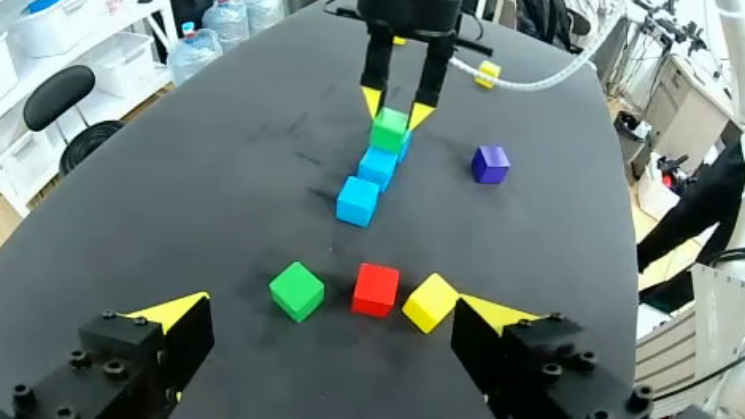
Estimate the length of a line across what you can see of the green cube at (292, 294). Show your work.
Actual size ≈ 3.3 cm
Edge pixels: (281, 306), (313, 274)
Apparent size = √((313 − 281)² + (306 − 274)²) = 45 px
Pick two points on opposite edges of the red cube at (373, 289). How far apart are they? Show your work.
Actual size ≈ 3.0 cm
Edge pixels: (356, 286), (395, 295)
Apparent size = √((395 − 356)² + (295 − 286)²) = 40 px
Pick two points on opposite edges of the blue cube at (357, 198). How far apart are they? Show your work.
Actual size ≈ 4.0 cm
Edge pixels: (351, 222), (363, 179)
Apparent size = √((363 − 351)² + (222 − 179)²) = 45 px
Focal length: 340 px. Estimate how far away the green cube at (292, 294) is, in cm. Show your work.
Depth = focal length × actual size ÷ apparent size = 340 × 3.3 ÷ 45 = 24.9 cm
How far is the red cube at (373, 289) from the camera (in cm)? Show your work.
Depth = focal length × actual size ÷ apparent size = 340 × 3.0 ÷ 40 = 25.5 cm
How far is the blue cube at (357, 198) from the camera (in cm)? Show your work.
Depth = focal length × actual size ÷ apparent size = 340 × 4.0 ÷ 45 = 30.2 cm
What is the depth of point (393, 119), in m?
0.318
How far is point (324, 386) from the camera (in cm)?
20.9
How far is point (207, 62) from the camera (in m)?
1.353
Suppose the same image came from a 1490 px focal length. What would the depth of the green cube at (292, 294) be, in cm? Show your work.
Depth = focal length × actual size ÷ apparent size = 1490 × 3.3 ÷ 45 = 109.3 cm
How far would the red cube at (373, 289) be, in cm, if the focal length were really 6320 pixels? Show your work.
Depth = focal length × actual size ÷ apparent size = 6320 × 3.0 ÷ 40 = 474.0 cm
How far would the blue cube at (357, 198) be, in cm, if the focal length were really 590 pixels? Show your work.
Depth = focal length × actual size ÷ apparent size = 590 × 4.0 ÷ 45 = 52.4 cm
